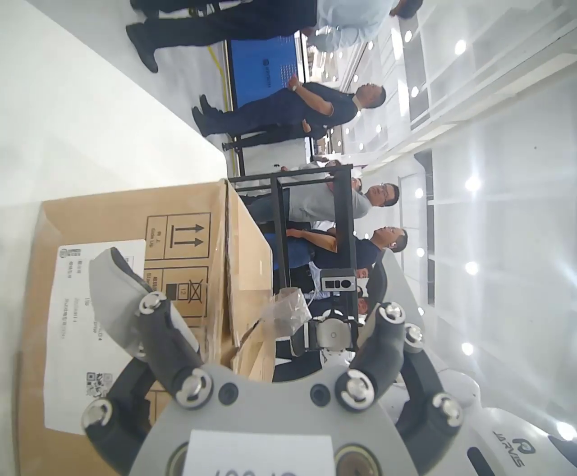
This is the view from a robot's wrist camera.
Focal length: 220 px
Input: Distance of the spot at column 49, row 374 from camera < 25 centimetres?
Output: yep
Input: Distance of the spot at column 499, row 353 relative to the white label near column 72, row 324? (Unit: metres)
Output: 5.738 metres
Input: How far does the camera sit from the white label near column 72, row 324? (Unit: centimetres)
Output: 14.2 centimetres
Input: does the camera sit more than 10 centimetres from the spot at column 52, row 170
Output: yep
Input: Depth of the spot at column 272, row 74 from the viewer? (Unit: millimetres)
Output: 2762 millimetres
